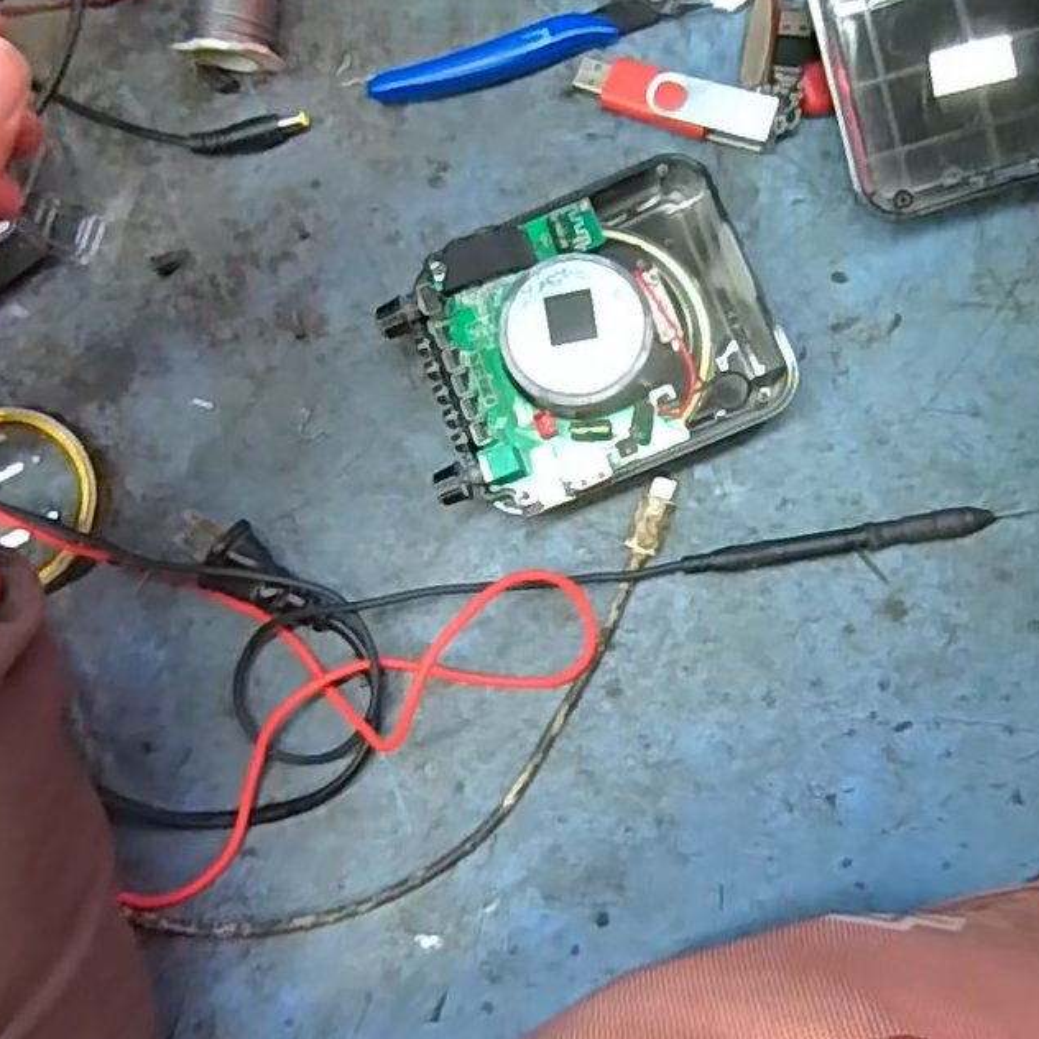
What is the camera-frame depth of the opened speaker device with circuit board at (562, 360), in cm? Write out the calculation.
Opposite edges: (434, 484), (789, 338)
True size across the view ≈ 12.8 cm
Size in the image = √((789 − 434)² + (484 − 338)²) = 384 px
Focal length ≈ 950 px
Distance from the camera = focal length × true size / size in the image = 950 × 12.8 / 384 = 31.7 cm
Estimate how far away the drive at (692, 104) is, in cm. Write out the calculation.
Opposite edges: (573, 76), (786, 128)
True size across the view ≈ 7.8 cm
Size in the image = √((786 − 573)² + (128 − 76)²) = 219 px
Distance from the camera = focal length × true size / size in the image = 950 × 7.8 / 219 = 33.8 cm
